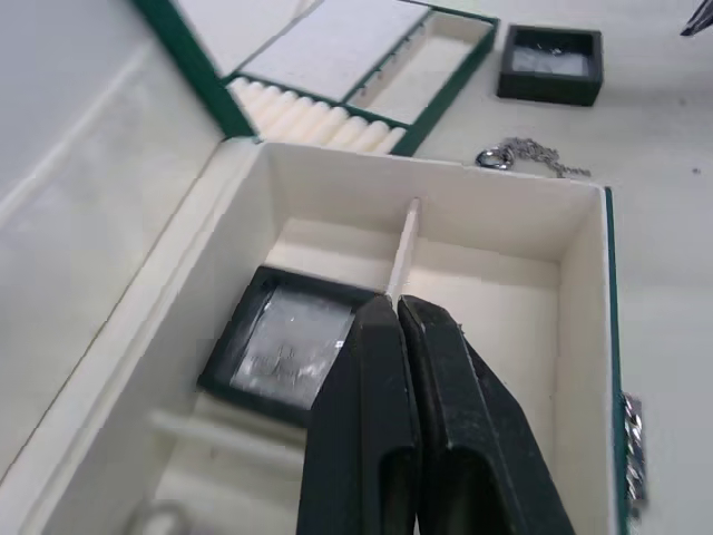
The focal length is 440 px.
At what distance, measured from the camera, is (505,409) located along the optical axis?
6.5cm

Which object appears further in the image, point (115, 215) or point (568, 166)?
point (568, 166)

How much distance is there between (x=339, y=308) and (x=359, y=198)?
0.190 feet

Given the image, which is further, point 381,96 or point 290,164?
point 381,96

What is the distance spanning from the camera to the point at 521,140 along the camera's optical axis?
294mm

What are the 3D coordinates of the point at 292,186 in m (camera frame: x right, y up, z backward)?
(-0.035, 0.043, -0.236)

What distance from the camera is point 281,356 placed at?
20.9 cm

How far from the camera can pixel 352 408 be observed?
2.49 inches

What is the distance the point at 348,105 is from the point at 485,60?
0.132m

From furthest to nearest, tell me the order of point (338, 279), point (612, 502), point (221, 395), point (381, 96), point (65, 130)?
point (381, 96)
point (338, 279)
point (221, 395)
point (65, 130)
point (612, 502)

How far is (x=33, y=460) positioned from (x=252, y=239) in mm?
122

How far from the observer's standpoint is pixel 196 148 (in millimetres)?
210

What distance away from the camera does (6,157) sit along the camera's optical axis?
5.43 inches

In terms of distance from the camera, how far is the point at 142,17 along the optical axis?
0.584ft

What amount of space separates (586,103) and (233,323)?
0.918 feet

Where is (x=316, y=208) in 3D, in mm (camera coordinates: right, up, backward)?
(-23, 32, -245)

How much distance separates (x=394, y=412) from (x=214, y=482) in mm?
149

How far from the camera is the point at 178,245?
190 millimetres

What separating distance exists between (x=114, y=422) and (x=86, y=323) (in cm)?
3.9

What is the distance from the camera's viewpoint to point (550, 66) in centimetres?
32.1

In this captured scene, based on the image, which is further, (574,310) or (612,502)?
(574,310)

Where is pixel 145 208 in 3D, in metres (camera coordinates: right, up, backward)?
(-0.091, 0.024, -0.185)

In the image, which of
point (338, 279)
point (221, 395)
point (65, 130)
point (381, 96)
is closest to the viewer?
point (65, 130)
